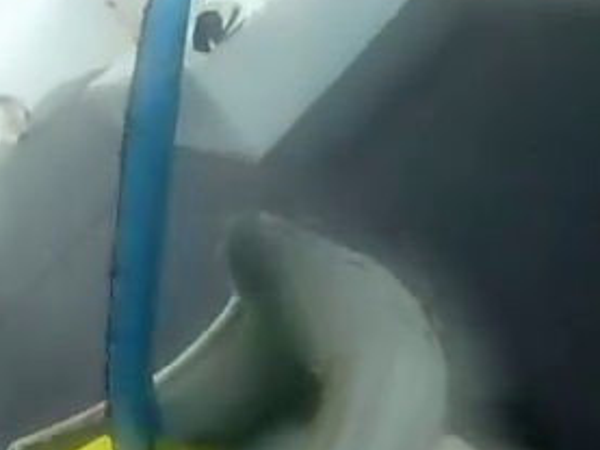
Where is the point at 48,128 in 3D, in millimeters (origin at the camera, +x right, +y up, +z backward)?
(-764, 322, -1256)

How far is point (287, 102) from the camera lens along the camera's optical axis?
1.290ft

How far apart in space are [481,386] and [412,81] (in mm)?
252

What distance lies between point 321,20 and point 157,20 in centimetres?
35.0

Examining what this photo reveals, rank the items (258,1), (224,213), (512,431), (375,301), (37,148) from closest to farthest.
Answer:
(375,301) → (512,431) → (224,213) → (258,1) → (37,148)

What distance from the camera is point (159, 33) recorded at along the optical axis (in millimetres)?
83

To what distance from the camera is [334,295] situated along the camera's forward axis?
0.382ft

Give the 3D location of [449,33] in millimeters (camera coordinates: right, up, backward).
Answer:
(146, 168, -373)

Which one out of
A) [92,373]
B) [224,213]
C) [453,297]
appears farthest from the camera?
[224,213]

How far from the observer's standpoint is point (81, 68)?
4.00 metres

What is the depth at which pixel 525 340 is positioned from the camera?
175 mm

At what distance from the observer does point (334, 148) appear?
1.124 ft

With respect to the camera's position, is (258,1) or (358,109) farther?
(258,1)

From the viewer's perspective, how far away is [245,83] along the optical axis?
14.33 inches

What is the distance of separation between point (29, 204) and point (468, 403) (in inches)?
32.71

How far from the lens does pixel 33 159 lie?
3.415ft

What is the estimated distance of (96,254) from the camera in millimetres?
435

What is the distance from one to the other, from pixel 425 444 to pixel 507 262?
11.1cm

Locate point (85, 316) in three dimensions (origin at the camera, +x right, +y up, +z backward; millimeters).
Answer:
(-185, -81, -361)

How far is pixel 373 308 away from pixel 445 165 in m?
0.18

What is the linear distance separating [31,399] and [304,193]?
0.910ft

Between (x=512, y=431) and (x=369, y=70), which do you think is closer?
(x=512, y=431)

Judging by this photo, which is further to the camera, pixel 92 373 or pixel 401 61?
pixel 401 61
